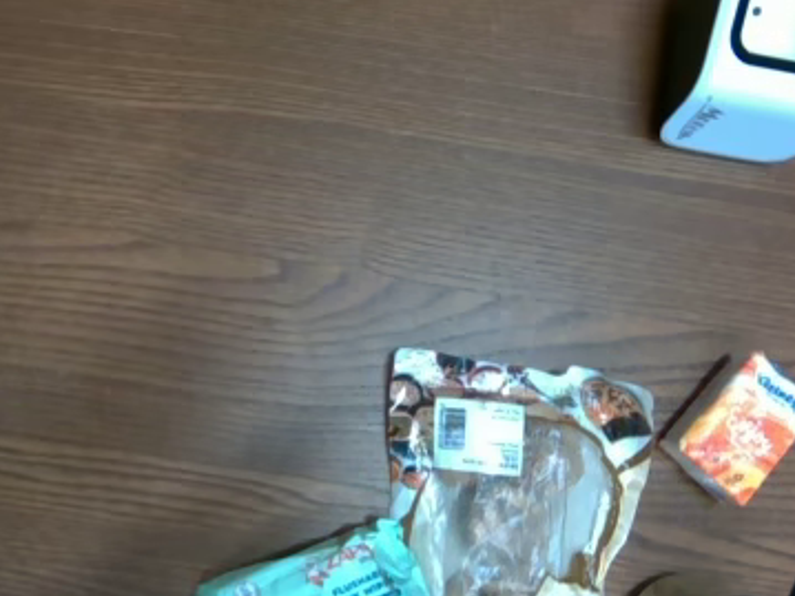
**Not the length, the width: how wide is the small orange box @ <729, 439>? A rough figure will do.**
roughly 8 cm

